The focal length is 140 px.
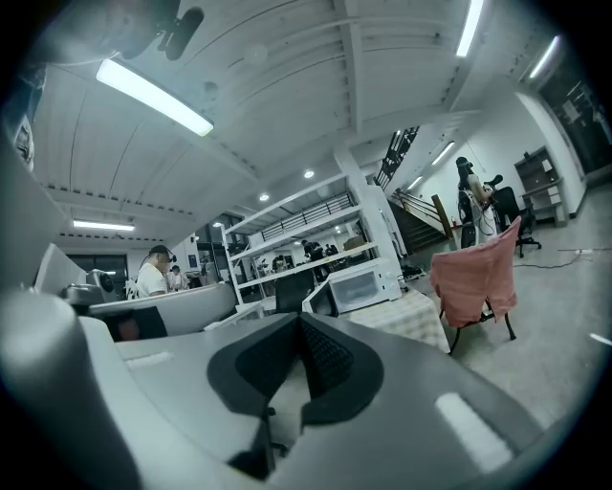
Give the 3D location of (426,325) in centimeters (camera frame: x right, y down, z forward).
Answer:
(61.8, 41.9, 54.7)

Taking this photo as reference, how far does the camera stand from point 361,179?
1866 mm

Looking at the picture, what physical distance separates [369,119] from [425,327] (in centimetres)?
286.1

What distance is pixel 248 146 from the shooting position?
1.847 metres

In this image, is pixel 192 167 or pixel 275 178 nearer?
pixel 192 167

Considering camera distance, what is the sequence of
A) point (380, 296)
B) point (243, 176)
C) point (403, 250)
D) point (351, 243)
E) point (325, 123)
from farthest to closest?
point (403, 250)
point (243, 176)
point (325, 123)
point (351, 243)
point (380, 296)

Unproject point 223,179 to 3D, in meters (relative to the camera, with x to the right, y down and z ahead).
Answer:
(-1.477, -1.167, 2.290)

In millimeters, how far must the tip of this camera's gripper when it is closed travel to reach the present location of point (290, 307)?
1405

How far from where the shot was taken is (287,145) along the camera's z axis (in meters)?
2.091

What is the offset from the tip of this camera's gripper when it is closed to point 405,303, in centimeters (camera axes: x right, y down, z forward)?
(57.5, 28.5, 57.3)

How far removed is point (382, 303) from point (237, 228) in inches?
79.56

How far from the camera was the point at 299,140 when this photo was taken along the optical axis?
2048 millimetres

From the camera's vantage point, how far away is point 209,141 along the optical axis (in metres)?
1.419

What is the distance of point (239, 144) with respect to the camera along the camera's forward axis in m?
1.731

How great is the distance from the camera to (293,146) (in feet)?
7.055

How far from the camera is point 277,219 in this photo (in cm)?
230.3

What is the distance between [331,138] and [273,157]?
1041mm

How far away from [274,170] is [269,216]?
98.3 cm

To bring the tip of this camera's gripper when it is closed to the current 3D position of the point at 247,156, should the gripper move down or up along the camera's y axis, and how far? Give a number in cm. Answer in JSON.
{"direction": "up", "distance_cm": 145.4}

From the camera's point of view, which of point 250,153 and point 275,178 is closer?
point 250,153

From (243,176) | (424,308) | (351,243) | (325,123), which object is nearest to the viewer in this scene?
(424,308)

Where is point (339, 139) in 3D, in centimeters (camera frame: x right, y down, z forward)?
(57.4, -170.4, 201.8)

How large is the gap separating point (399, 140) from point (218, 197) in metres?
5.713

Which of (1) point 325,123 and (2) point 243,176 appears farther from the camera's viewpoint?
(2) point 243,176

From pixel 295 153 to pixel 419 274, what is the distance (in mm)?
2752

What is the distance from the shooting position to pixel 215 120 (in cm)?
123.1

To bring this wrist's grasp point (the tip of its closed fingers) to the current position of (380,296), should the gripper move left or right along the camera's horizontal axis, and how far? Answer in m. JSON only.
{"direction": "right", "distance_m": 0.490}
